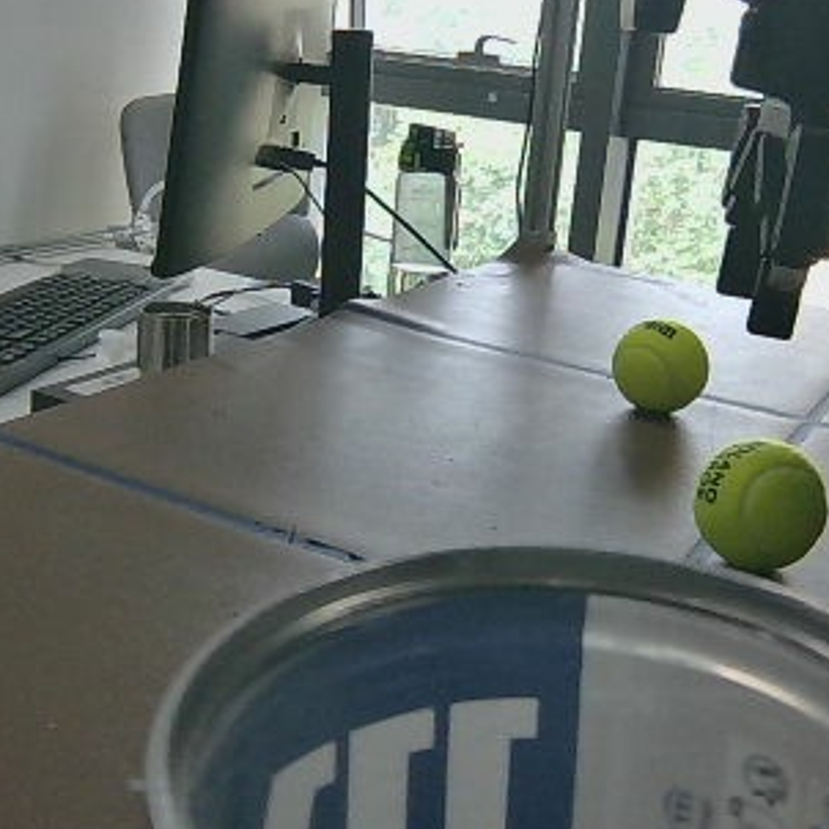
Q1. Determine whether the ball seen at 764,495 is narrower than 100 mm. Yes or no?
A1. Yes.

